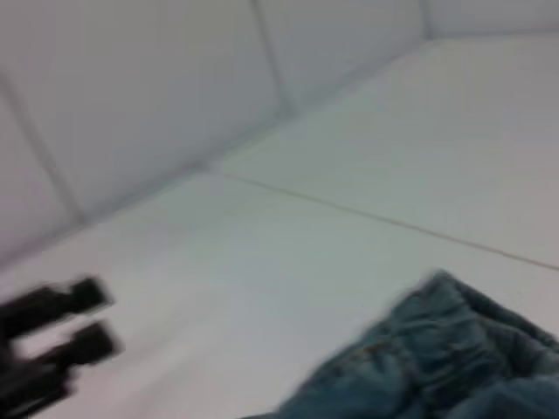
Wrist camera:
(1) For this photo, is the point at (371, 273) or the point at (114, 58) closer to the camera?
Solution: point at (371, 273)
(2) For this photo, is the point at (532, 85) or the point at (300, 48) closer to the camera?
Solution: point at (532, 85)
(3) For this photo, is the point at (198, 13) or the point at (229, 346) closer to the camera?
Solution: point at (229, 346)
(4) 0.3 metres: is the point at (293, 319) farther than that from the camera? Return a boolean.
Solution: True
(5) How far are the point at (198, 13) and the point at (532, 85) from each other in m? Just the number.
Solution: 0.479
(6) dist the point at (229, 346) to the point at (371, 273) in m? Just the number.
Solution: 0.131
